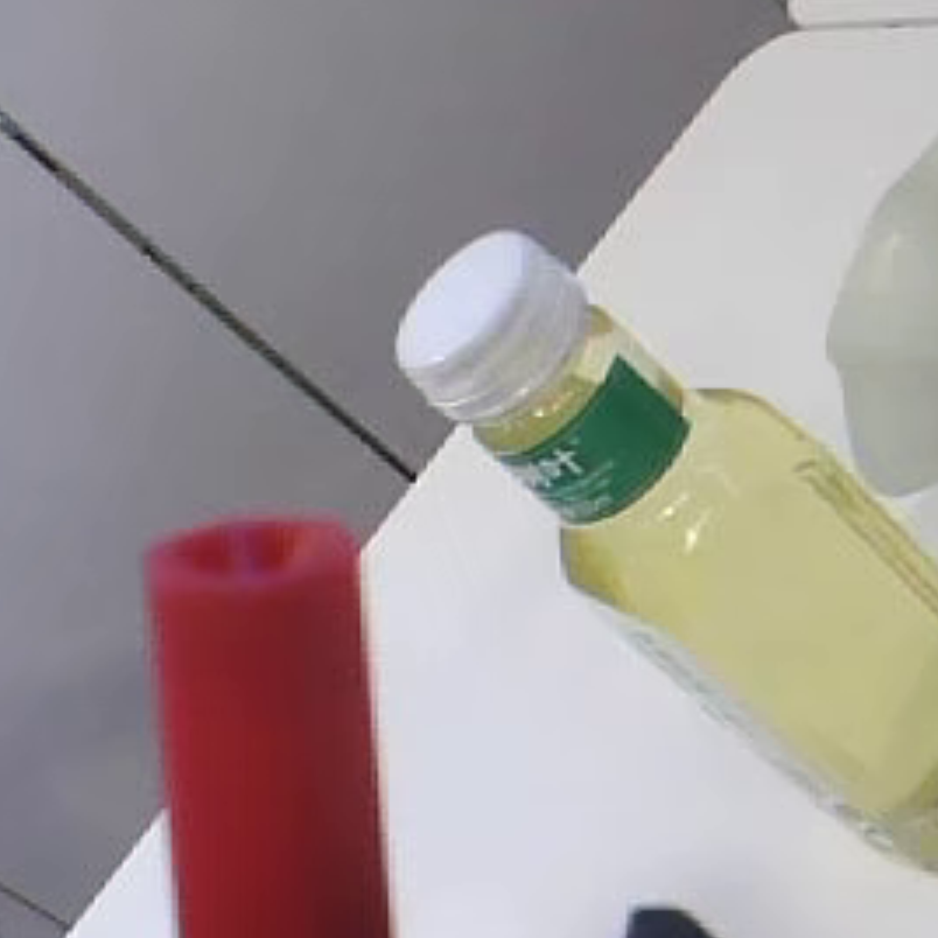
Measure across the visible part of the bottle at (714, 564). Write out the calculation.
Real span ≈ 6.3 cm
Endpoints: (638, 645), (823, 450)
Span in pixels = √((823 − 638)² + (645 − 450)²) = 269 px
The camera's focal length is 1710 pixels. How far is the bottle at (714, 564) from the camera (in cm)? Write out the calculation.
Depth = focal length × real span ÷ span in pixels = 1710 × 6.3 ÷ 269 = 40.0 cm
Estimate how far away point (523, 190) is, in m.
1.183
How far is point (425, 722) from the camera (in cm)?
67.8
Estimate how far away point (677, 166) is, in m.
0.787
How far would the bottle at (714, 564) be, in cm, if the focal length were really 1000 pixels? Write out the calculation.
Depth = focal length × real span ÷ span in pixels = 1000 × 6.3 ÷ 269 = 23.4 cm
